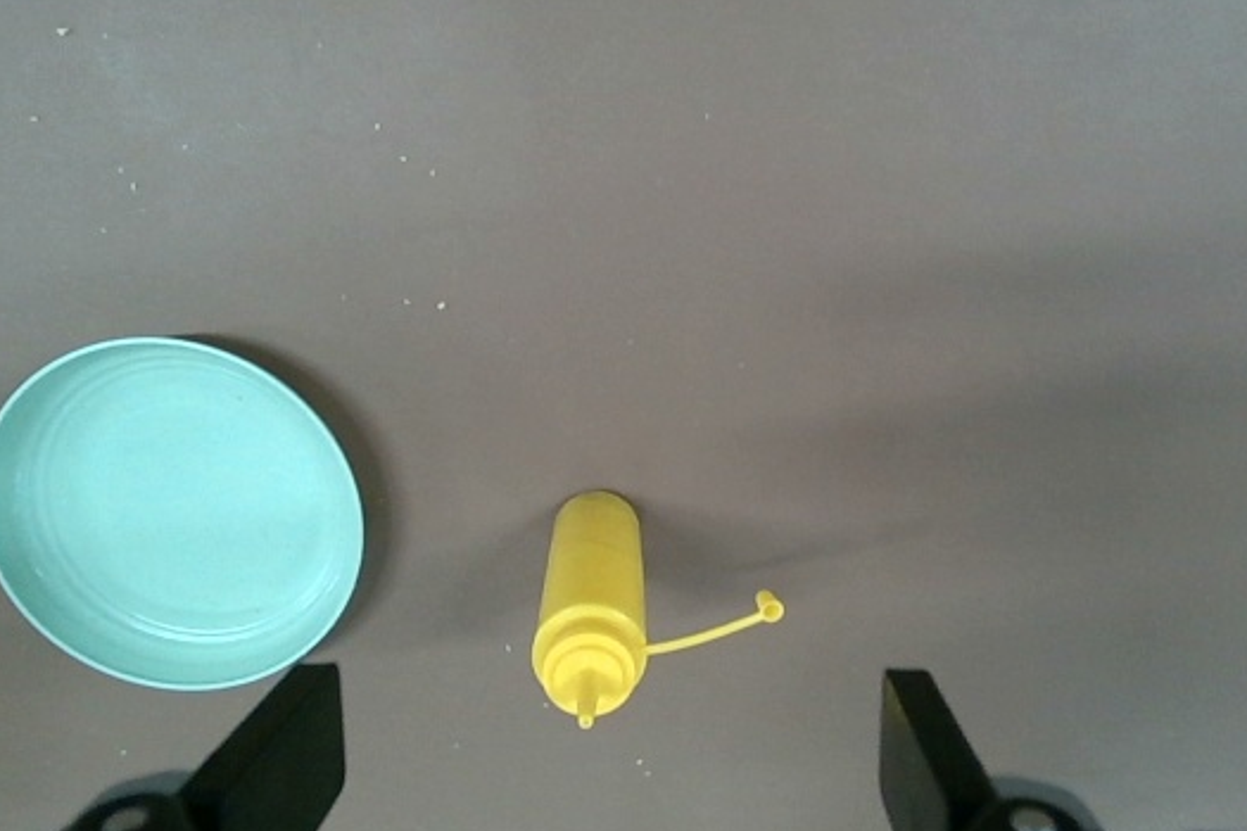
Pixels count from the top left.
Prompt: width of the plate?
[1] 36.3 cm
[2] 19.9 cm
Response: 2

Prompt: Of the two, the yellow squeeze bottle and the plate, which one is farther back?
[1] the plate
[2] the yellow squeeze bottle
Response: 1

